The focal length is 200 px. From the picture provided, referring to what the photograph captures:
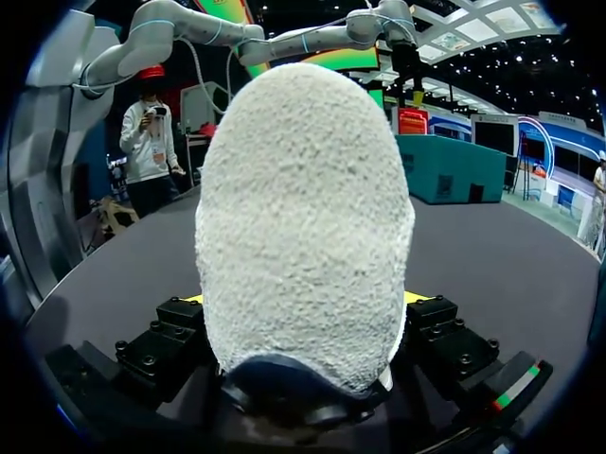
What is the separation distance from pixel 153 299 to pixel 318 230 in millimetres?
177

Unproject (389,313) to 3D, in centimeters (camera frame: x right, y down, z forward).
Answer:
(2.4, 2.7, 5.0)

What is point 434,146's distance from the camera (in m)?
0.31

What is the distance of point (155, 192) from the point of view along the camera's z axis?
1.17m

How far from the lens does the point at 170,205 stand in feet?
1.38

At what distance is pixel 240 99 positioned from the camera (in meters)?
0.05

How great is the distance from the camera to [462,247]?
193mm

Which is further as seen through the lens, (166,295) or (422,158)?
(422,158)

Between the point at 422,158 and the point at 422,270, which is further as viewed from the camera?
the point at 422,158

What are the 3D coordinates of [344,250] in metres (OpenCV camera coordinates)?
(0.010, 0.008, 0.048)

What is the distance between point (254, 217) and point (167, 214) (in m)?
0.42

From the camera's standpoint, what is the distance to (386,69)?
538.3 centimetres

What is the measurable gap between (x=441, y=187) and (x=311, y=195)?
0.40m

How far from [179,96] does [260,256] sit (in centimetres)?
599.9

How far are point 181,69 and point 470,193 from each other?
20.597ft

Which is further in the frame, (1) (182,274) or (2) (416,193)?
(2) (416,193)

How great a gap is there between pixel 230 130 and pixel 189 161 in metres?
2.17

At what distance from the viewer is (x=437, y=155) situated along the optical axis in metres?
0.31

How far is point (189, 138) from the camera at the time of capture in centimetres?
173.8

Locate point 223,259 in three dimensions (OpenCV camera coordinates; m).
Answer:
(-0.022, 0.011, 0.052)

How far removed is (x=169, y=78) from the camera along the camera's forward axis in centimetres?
348.9

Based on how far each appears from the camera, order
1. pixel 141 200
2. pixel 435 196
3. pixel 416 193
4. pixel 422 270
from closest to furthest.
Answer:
pixel 422 270
pixel 435 196
pixel 416 193
pixel 141 200

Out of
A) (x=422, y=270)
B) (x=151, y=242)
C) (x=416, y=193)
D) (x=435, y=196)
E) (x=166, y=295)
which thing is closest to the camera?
(x=166, y=295)
